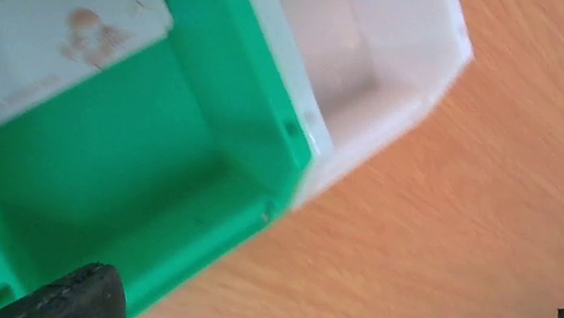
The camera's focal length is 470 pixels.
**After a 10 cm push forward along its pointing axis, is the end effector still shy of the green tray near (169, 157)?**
Yes.

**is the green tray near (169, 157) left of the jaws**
Yes.

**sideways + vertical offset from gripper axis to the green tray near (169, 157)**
Left by 9.0 cm and down by 5.0 cm.

